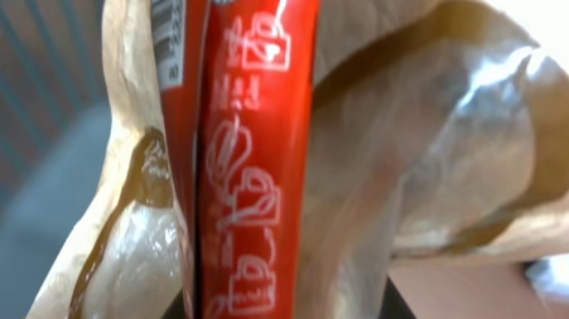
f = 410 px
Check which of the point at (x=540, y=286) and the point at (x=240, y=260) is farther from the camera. the point at (x=540, y=286)
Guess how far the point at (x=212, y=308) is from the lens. approx. 6.5 centimetres
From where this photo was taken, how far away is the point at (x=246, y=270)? approx. 6.4 centimetres
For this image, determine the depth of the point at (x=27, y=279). approx. 43.5 centimetres
